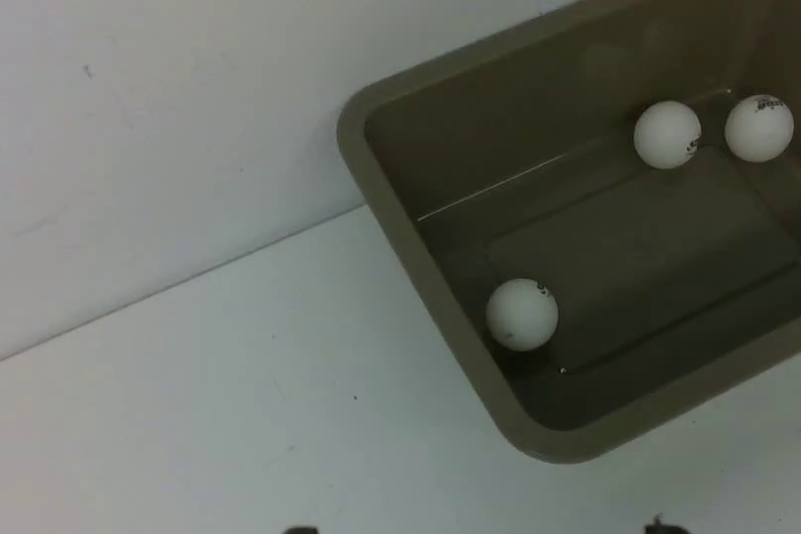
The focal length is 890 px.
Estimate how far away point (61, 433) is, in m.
0.470
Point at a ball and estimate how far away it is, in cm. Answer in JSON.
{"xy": [668, 127], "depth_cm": 52.4}
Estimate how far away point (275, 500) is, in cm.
45.9
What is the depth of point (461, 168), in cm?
51.3
